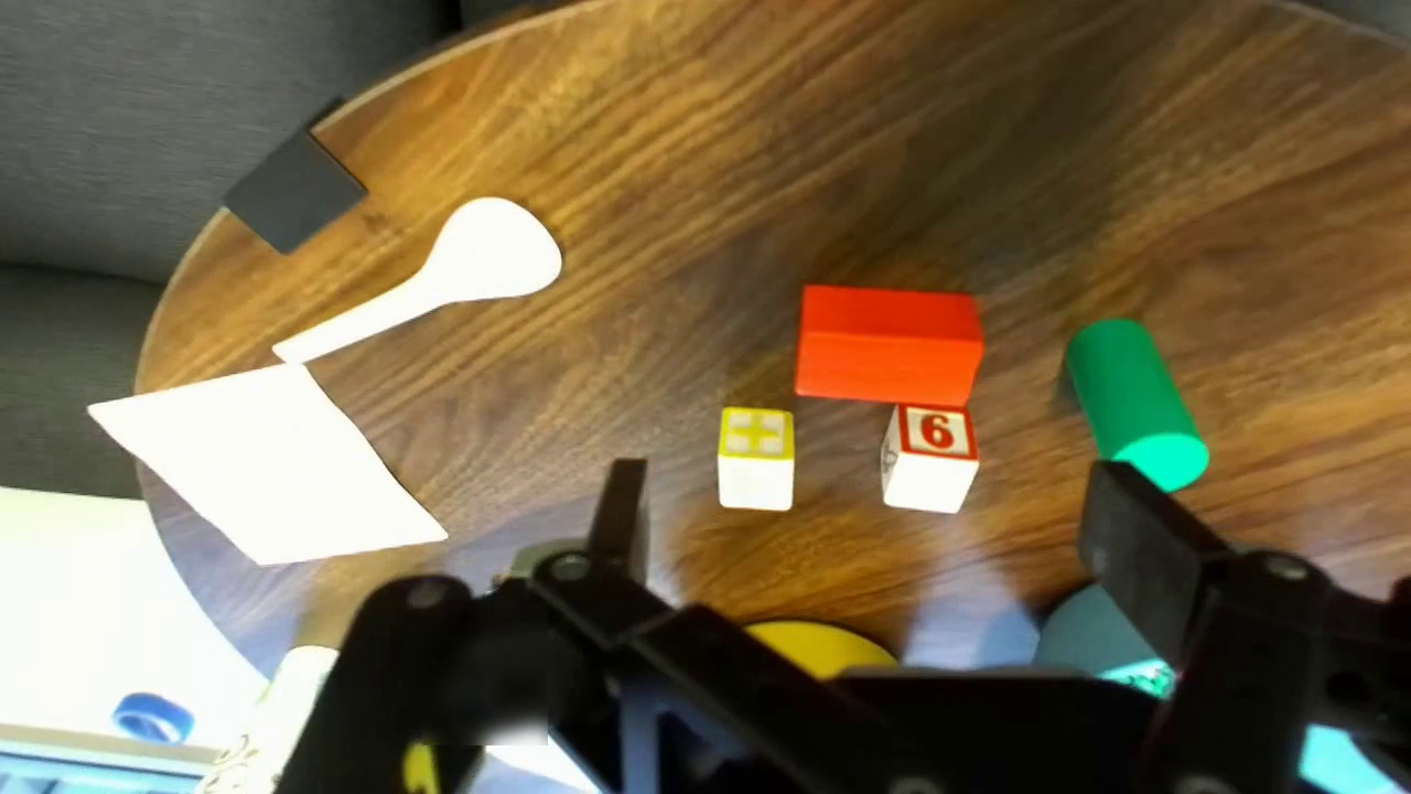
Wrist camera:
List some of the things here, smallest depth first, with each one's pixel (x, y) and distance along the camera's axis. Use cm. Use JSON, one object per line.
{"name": "green cylinder", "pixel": [1134, 411], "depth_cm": 25.3}
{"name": "red rectangular block", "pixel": [896, 346], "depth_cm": 26.7}
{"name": "white plastic spoon", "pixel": [488, 248], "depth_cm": 28.1}
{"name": "dark gray block", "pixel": [300, 188], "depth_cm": 28.1}
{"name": "white toy block", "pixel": [929, 460], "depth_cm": 30.4}
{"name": "white toy block", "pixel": [756, 449], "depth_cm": 31.7}
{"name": "white paper napkin", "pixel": [265, 455], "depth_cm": 38.8}
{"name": "blue tape roll", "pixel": [149, 717], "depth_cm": 126.8}

